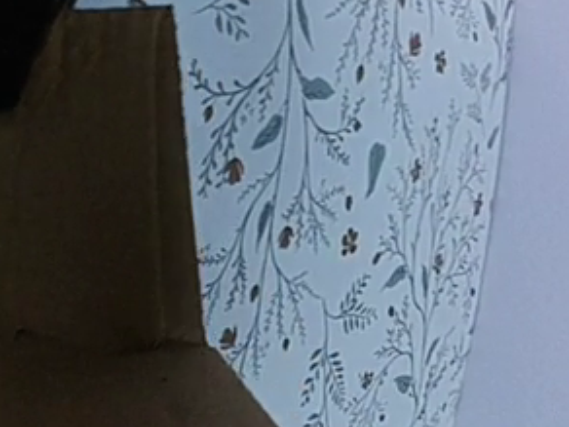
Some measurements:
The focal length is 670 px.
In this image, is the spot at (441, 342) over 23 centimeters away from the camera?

yes

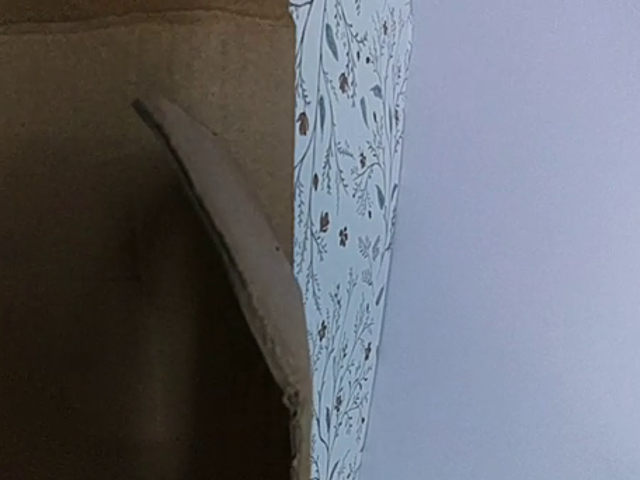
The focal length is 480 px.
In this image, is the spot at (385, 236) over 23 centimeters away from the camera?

yes

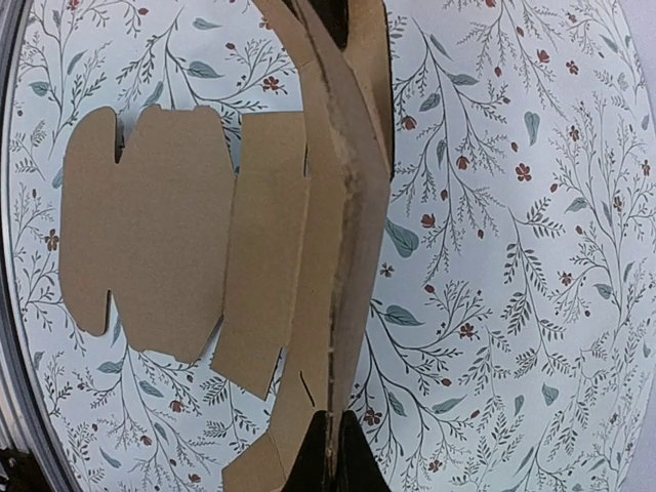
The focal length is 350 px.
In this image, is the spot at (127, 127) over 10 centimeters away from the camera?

yes

